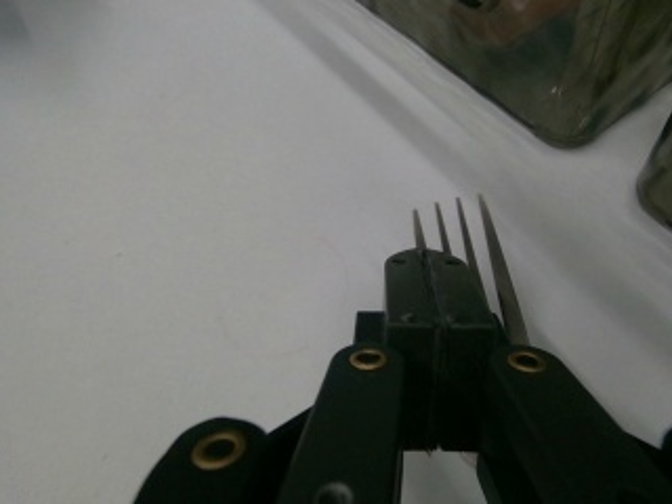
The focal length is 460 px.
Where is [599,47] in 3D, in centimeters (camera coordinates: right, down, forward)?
(6.4, -4.9, 10.4)

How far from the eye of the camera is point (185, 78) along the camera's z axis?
195 millimetres

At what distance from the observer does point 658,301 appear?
0.350ft

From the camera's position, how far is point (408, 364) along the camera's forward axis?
0.248 feet

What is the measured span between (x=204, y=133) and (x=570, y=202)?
0.130 m

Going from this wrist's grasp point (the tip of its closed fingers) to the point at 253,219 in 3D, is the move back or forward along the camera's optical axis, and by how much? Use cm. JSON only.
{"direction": "forward", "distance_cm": 3.9}

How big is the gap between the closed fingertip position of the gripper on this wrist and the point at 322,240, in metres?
0.038

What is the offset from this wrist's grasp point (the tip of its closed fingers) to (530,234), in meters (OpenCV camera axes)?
(0.036, -0.012, 0.013)

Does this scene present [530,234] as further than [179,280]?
No

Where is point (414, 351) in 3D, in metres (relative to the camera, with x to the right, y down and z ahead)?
(0.013, 0.017, 0.075)

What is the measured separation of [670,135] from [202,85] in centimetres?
16.5

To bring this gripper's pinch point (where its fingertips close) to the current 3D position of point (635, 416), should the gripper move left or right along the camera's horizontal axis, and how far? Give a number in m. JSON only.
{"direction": "right", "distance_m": 0.048}

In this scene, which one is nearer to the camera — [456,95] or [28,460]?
[28,460]

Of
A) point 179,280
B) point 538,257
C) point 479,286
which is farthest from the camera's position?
point 179,280

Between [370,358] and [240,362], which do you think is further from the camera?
[240,362]

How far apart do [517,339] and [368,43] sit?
12.9cm

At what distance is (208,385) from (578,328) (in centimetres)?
9.7

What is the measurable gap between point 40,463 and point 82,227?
76 millimetres

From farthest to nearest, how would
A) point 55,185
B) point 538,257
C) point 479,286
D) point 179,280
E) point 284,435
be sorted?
point 55,185 > point 179,280 > point 538,257 > point 479,286 > point 284,435

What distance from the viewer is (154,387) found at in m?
0.129

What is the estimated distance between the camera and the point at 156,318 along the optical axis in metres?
0.140

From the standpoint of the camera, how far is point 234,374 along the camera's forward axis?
12.5cm

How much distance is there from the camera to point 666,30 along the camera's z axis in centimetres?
11.0

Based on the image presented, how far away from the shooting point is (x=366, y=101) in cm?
16.4

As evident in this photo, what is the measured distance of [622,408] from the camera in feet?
0.321

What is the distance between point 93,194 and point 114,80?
63mm

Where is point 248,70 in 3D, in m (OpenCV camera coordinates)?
(-0.035, -0.074, 0.188)
